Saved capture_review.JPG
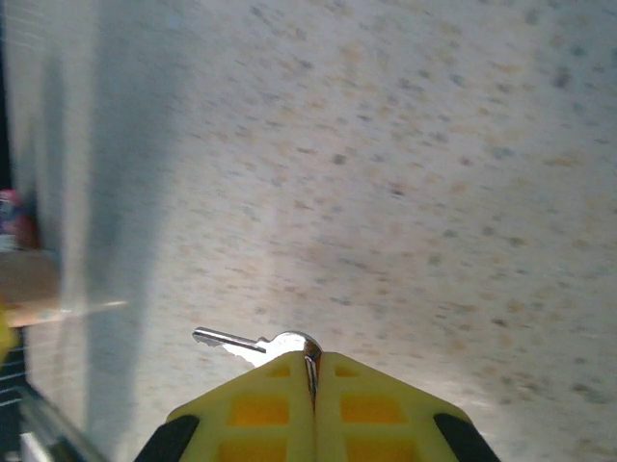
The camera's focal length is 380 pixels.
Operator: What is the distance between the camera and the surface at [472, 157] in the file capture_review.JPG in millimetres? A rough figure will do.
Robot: Depth: 94 mm.
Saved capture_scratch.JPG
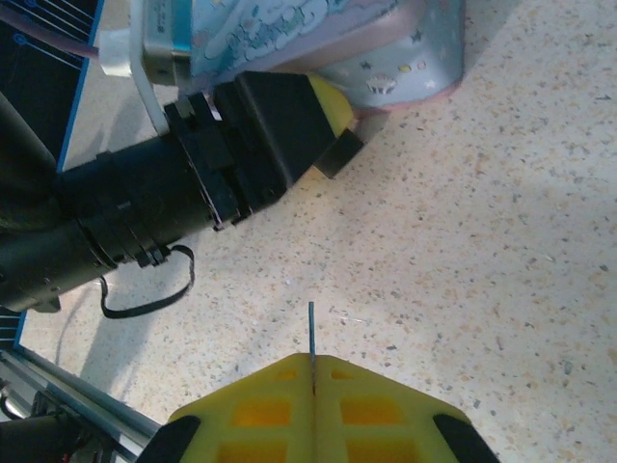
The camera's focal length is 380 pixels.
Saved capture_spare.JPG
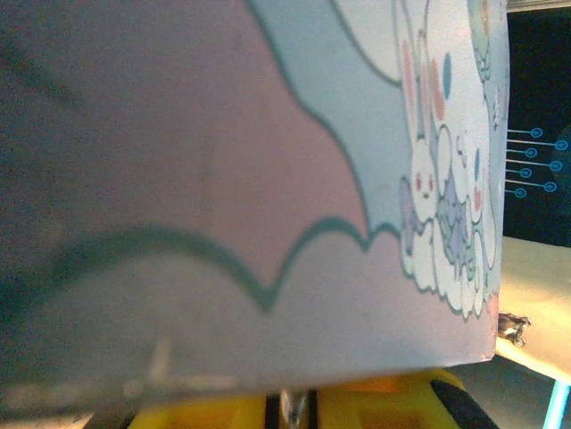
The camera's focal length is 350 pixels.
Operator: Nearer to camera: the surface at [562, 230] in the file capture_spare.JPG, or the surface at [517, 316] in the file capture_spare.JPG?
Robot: It's the surface at [517, 316] in the file capture_spare.JPG.
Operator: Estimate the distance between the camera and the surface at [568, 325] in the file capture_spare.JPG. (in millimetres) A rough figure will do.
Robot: Maybe 366 mm.
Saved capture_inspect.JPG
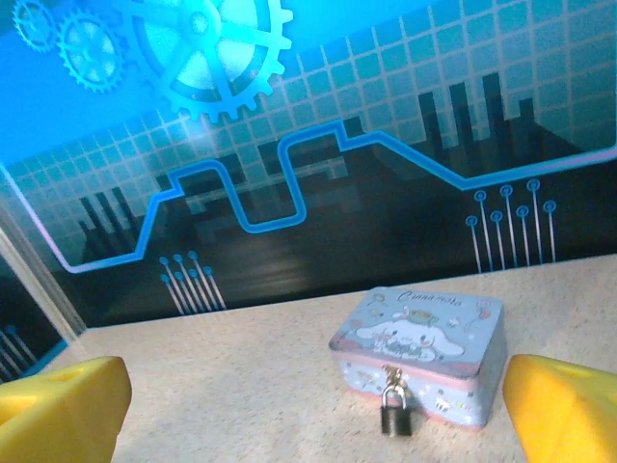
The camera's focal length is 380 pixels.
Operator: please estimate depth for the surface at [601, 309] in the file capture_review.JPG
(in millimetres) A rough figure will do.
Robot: Around 77 mm.
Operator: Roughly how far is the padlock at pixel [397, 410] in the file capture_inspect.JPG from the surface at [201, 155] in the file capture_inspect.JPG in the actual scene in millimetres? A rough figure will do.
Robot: It comes to 503 mm.
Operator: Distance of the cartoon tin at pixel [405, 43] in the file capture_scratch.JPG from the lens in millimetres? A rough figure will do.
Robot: I'd estimate 176 mm.
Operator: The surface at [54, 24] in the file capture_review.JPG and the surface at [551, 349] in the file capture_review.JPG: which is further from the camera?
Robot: The surface at [54, 24] in the file capture_review.JPG, I'd say.
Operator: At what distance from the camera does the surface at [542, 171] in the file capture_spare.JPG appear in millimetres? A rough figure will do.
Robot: It's 588 mm away.
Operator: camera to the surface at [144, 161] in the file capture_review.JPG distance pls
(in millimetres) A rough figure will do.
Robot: 225 mm.
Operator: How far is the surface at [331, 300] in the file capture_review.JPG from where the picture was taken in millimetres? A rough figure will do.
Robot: 128 mm or so.
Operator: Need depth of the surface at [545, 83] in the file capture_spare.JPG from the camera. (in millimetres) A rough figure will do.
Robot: The surface at [545, 83] in the file capture_spare.JPG sits about 608 mm away.
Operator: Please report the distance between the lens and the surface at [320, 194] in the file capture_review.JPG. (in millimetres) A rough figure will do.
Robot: 129 mm from the camera.
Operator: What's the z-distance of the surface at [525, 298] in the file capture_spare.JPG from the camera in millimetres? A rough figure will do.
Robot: 387 mm from the camera.
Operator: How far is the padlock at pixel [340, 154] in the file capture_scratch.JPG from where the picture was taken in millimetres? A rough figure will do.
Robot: 231 mm from the camera.
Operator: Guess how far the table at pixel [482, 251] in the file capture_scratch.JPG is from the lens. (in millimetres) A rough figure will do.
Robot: I'd estimate 184 mm.
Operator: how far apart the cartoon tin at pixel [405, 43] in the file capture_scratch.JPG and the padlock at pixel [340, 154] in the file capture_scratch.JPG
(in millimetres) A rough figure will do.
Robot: Close to 74 mm.
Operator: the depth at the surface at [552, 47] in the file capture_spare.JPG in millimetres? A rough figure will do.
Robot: 611 mm from the camera.
